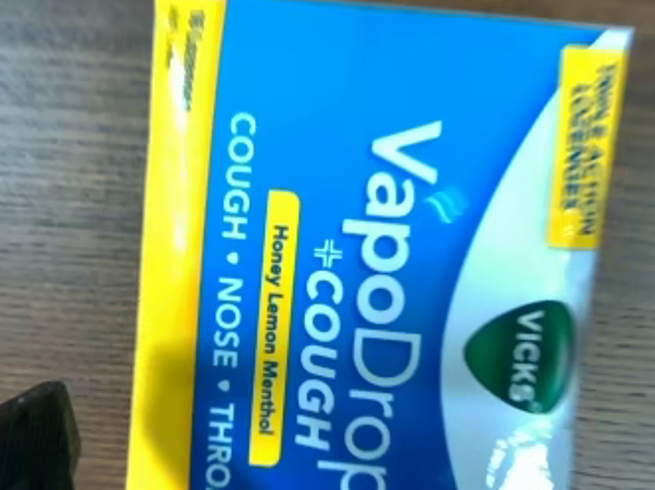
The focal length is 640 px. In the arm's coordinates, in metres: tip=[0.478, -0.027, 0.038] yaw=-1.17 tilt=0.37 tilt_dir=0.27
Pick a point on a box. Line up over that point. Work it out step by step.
Box: at (365, 263)
Spot straight below the gripper: (395, 383)
Gap right in the image ≈ -0.005 m
Gap up in the image ≈ 0.019 m
Image right, in the arm's axes = (cos(yaw), sin(yaw)) = (cos(-1.17), sin(-1.17)) = (0.390, -0.921)
Image up, in the arm's axes = (-sin(yaw), cos(yaw)) = (0.921, 0.390)
Move = gap right × image right + gap up × image up = -0.005 × (0.390, -0.921) + 0.019 × (0.921, 0.390) = (0.016, 0.012) m
Goal = tip + move = (0.478, -0.027) + (0.016, 0.012) = (0.494, -0.015) m
Distance to move = √(0.016² + 0.012²) = 0.02000 m
Lined up before moving (within 0.02 m)? 0.02000 ≥ 0.02, so no
